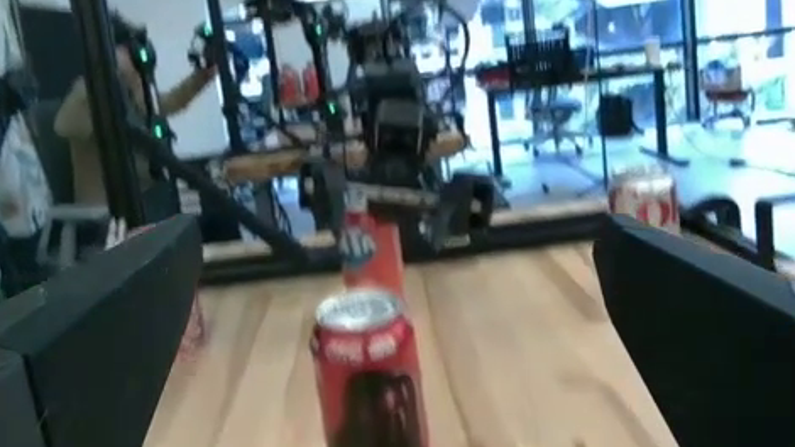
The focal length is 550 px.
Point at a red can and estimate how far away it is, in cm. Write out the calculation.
Position in the image: (364, 349)
Edge pixels: (317, 382), (418, 369)
Size in pixels = √((418 − 317)² + (382 − 369)²) = 102 px
True size ≈ 6.1 cm
Depth = focal length × true size / size in pixels = 550 × 6.1 / 102 = 32.9 cm
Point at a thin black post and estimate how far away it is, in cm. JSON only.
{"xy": [119, 180], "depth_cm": 85.0}
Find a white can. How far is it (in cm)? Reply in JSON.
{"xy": [641, 193], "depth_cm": 56.8}
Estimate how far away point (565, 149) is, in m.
4.457
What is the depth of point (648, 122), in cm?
435.0
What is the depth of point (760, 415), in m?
0.073
